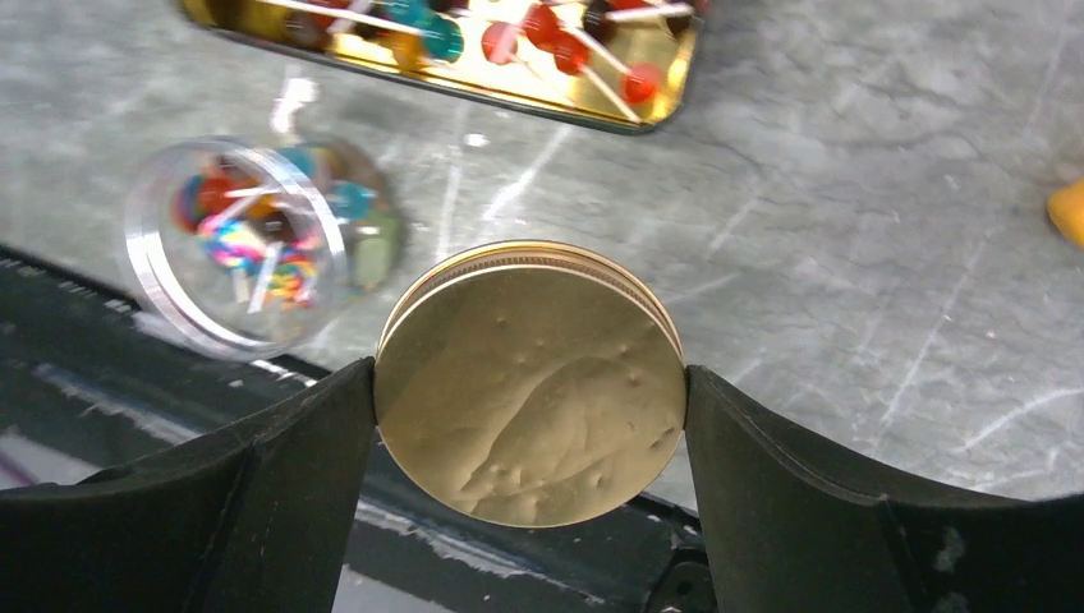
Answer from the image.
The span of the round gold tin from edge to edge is 78 mm.
